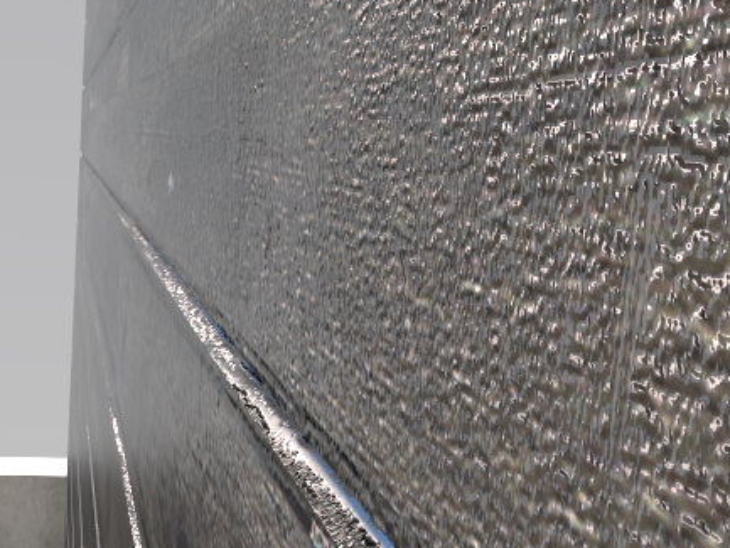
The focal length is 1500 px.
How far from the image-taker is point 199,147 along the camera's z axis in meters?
0.42

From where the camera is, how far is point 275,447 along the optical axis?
269 millimetres

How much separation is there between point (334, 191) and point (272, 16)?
0.08 meters

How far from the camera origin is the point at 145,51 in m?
0.71

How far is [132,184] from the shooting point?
79cm

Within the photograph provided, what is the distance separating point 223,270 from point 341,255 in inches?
5.8

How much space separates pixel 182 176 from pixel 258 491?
207 millimetres

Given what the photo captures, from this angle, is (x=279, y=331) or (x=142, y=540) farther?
(x=142, y=540)

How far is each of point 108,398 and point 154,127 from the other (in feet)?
1.36

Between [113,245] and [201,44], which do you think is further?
[113,245]

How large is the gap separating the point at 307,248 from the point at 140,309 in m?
0.45

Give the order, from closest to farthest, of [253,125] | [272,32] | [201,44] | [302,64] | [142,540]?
[302,64]
[272,32]
[253,125]
[201,44]
[142,540]

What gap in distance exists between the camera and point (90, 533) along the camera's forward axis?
1294 millimetres

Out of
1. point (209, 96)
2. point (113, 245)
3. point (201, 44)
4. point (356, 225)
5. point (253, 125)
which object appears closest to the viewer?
point (356, 225)

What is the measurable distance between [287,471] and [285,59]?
7 cm

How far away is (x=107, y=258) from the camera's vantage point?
1.13 metres

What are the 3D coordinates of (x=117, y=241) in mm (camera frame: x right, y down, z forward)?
(-160, -20, 960)

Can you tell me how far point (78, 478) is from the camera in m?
1.86

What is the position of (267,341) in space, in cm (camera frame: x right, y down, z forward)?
(-2, 1, 28)

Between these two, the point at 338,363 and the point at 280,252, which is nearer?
the point at 338,363

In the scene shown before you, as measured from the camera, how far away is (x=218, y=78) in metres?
0.38

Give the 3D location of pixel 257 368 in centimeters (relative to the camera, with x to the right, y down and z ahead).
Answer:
(-2, 2, 33)

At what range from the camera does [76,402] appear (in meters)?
2.15
